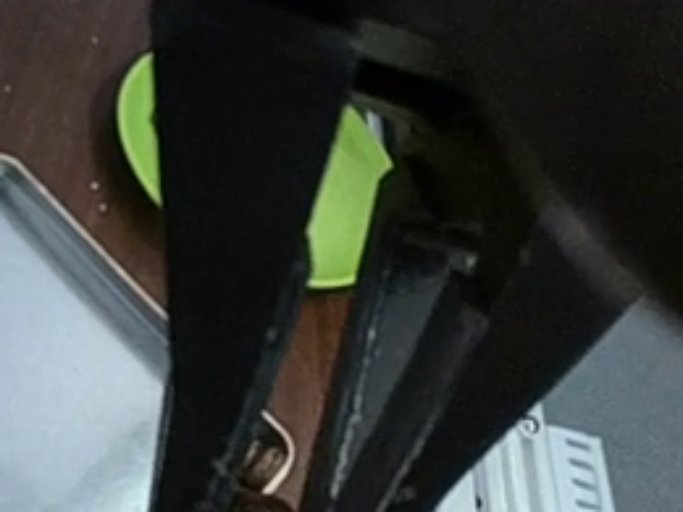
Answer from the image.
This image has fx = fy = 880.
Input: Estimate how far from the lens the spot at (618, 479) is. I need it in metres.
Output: The camera is 0.433 metres from the spot at (618, 479).
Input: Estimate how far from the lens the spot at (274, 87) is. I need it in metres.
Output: The camera is 0.084 metres from the spot at (274, 87).
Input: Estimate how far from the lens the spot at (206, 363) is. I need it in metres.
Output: The camera is 0.095 metres from the spot at (206, 363).
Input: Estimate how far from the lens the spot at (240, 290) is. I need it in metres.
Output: The camera is 0.092 metres from the spot at (240, 290).
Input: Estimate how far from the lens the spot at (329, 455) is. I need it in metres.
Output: The camera is 0.127 metres from the spot at (329, 455).
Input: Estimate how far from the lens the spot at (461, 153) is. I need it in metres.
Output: The camera is 0.122 metres from the spot at (461, 153).
